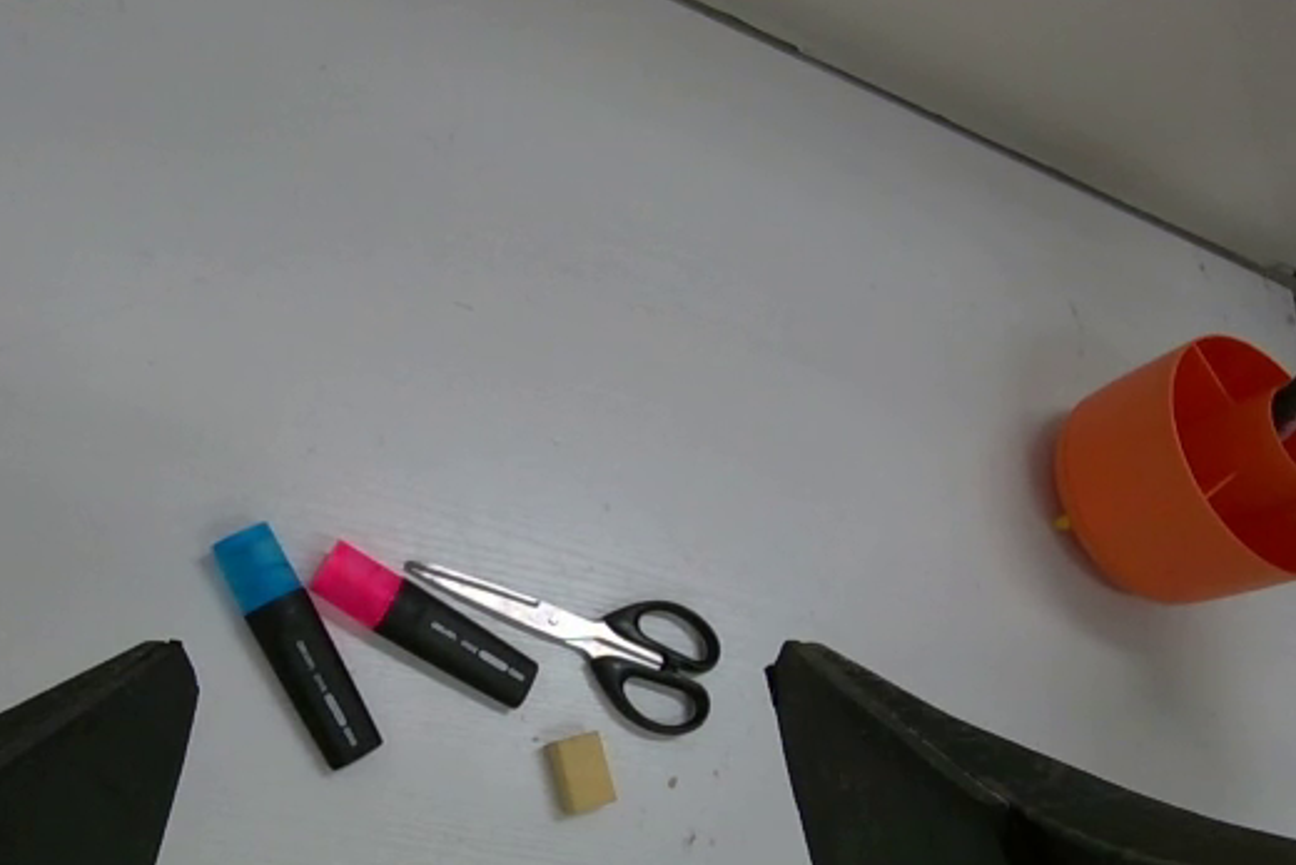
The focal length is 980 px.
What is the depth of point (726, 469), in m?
0.518
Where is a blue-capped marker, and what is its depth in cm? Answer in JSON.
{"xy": [290, 629], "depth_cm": 39.0}
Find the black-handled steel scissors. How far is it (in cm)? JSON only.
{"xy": [616, 641], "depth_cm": 45.8}
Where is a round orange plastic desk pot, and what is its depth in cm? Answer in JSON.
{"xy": [1187, 497], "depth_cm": 51.4}
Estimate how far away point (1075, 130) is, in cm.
71.4
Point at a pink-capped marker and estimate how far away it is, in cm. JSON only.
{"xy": [355, 584], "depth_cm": 40.5}
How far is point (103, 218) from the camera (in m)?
0.429
